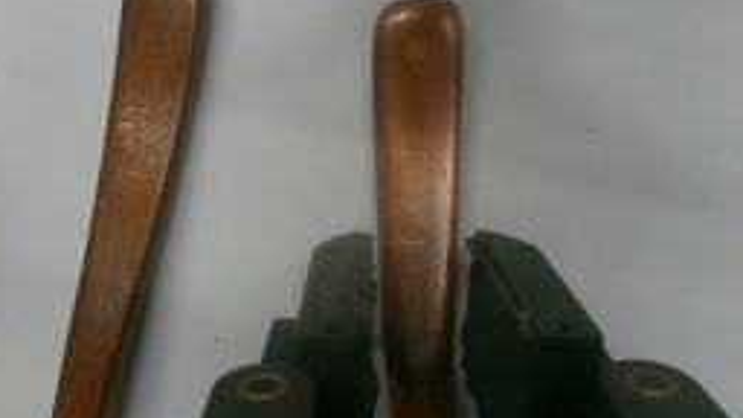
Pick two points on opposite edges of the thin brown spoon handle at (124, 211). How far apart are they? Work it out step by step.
True size ≈ 1.3 cm
Endpoints: (93, 206), (162, 218)
Size in the image = √((162 - 93)² + (218 - 206)²) = 70 px
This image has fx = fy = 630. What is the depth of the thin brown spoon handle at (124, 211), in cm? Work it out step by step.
Depth = focal length × true size / size in the image = 630 × 1.3 / 70 = 11.7 cm
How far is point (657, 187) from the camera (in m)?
0.109
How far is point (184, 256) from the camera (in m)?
0.118
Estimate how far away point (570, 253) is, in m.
0.110
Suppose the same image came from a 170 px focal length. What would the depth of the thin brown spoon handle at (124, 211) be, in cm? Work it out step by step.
Depth = focal length × true size / size in the image = 170 × 1.3 / 70 = 3.2 cm
